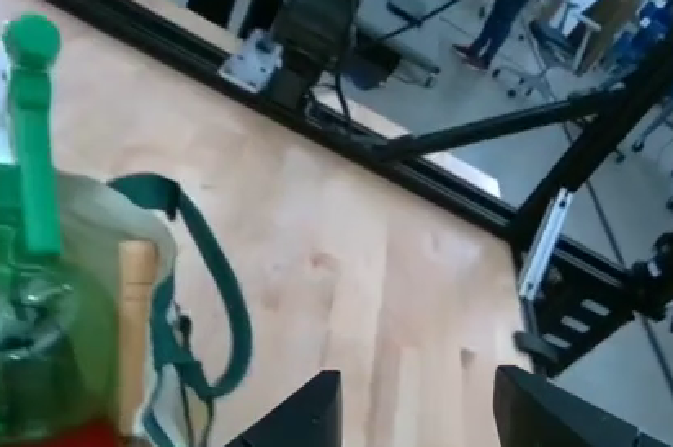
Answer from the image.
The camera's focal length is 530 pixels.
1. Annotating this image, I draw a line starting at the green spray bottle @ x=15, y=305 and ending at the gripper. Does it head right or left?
right
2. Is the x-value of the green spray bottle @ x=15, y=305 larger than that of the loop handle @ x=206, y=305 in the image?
no
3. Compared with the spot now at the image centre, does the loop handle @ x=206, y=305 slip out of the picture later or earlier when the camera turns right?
earlier
